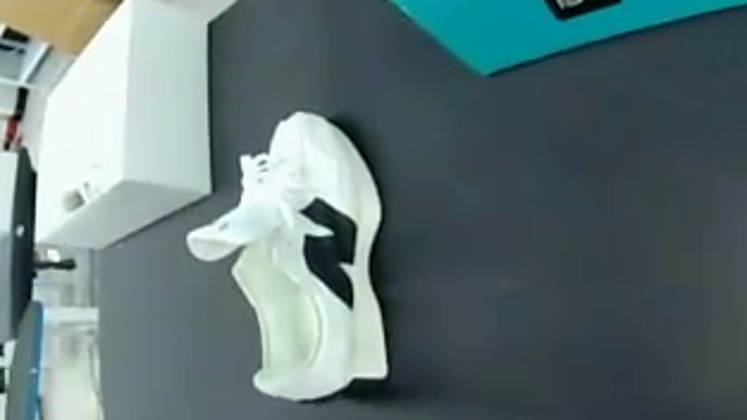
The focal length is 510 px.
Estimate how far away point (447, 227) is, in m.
0.438
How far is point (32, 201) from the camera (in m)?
1.663
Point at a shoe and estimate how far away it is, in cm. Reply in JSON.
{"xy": [309, 278], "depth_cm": 43.3}
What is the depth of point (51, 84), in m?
4.114
